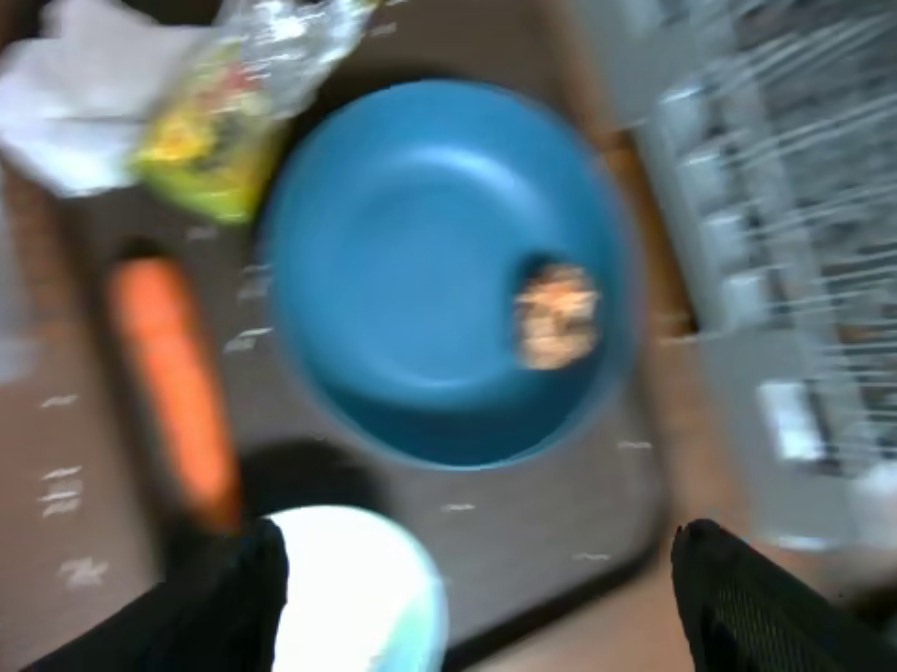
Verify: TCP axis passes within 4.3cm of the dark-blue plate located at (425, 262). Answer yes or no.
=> no
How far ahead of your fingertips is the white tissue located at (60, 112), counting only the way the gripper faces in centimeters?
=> 21.2
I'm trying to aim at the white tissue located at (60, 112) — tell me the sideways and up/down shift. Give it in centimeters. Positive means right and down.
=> -18.8, -4.4
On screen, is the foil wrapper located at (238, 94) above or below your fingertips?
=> above
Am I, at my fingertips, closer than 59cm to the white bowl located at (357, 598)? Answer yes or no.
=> yes
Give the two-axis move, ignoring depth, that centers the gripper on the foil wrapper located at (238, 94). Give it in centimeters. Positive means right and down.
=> -12.4, -4.8
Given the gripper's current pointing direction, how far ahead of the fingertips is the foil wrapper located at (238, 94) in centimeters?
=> 25.6
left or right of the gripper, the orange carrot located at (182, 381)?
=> left
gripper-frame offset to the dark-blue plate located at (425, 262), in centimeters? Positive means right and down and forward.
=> -3.4, 4.3, 26.3
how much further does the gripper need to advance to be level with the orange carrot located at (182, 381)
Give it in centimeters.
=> 17.1
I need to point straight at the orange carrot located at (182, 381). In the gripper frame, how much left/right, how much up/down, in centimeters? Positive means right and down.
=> -14.0, 7.0
